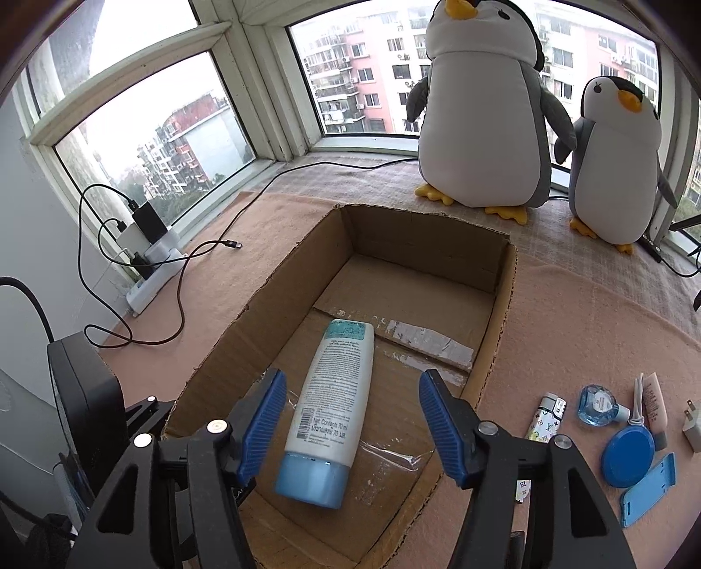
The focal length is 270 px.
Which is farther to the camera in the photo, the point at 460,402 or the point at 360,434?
the point at 360,434

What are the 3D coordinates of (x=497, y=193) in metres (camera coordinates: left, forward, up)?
(-0.168, 0.263, 0.129)

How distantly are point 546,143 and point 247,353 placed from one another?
378mm

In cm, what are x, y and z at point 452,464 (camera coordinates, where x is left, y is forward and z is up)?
(-3.0, 6.7, -4.8)

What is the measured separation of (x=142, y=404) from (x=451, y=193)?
0.39 m

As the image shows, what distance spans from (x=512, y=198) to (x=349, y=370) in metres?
0.27

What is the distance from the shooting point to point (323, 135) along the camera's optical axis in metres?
0.52

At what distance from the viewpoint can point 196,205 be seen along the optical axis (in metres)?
0.46

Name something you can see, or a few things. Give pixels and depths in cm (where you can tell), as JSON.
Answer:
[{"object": "pink tube", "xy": [652, 403]}, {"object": "box", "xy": [494, 324]}, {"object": "blue phone stand", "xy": [646, 490]}, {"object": "power strip", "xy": [148, 290], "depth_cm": 34.1}, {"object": "small clear blue bottle", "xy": [598, 404]}, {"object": "blue round lid", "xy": [627, 454]}]

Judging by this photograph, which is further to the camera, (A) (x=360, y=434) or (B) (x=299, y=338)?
(B) (x=299, y=338)

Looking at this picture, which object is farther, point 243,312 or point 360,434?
point 243,312

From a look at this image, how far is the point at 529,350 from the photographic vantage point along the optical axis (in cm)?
18.4

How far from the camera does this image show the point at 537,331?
191 millimetres

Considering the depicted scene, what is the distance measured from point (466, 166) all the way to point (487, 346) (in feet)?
0.70

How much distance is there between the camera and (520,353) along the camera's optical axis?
185mm

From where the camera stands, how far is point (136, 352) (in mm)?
291

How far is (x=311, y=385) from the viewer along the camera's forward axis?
7.10 inches

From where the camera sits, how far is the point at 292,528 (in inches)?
5.43
